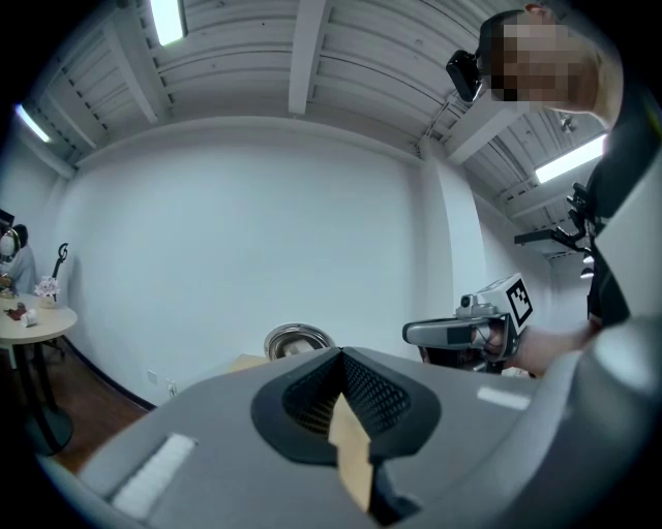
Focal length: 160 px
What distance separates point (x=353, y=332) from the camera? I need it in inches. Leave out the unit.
38.4
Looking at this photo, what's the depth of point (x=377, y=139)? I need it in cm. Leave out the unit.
113.8
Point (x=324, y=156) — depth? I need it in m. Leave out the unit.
1.093
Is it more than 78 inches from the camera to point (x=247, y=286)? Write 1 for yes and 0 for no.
0
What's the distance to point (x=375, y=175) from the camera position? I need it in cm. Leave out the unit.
117.6
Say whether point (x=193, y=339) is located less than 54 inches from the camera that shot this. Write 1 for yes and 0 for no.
1
